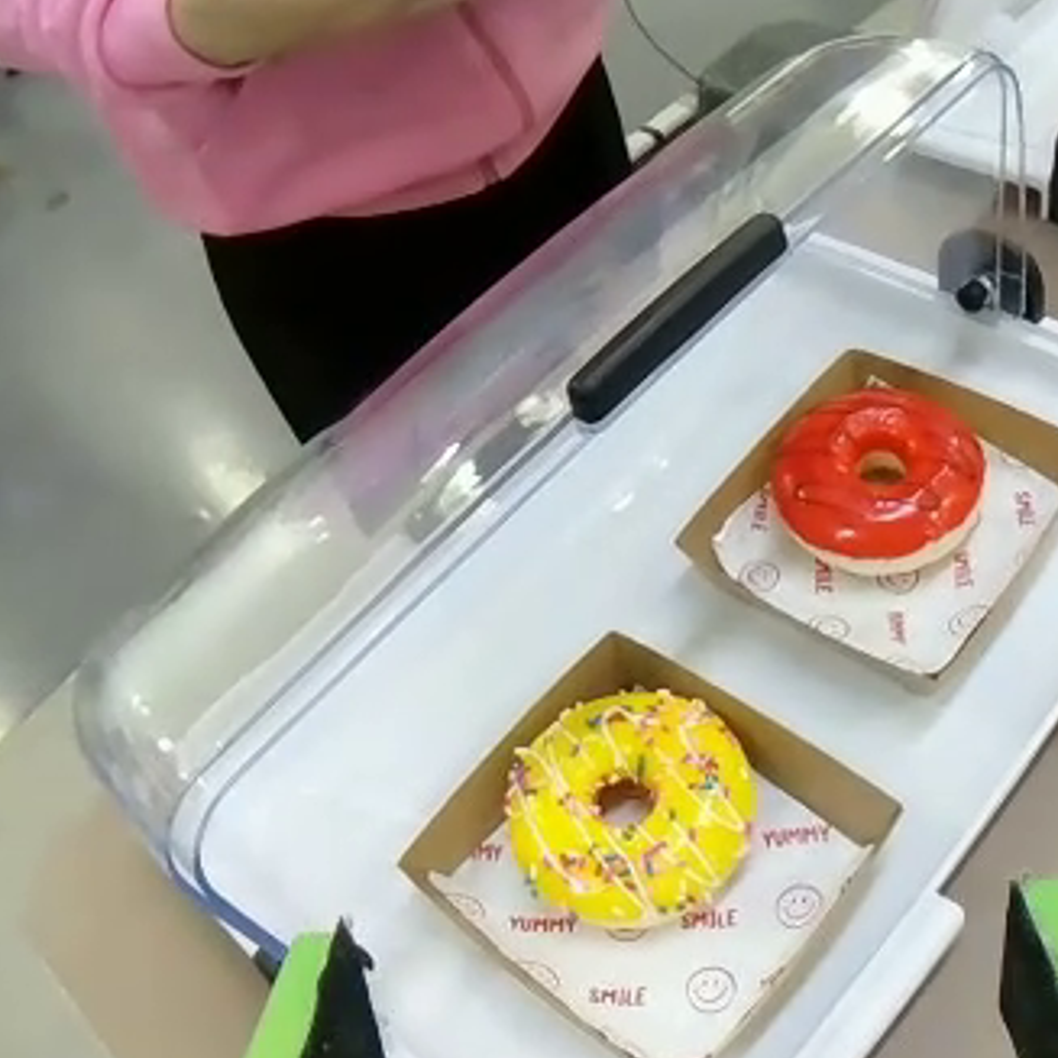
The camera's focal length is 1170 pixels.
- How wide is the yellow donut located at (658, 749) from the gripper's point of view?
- 9.1 cm.
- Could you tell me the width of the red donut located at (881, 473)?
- 9.0 cm.
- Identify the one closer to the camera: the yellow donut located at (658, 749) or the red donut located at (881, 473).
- The yellow donut.
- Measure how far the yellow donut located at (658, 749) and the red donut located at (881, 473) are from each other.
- 17.6 cm.
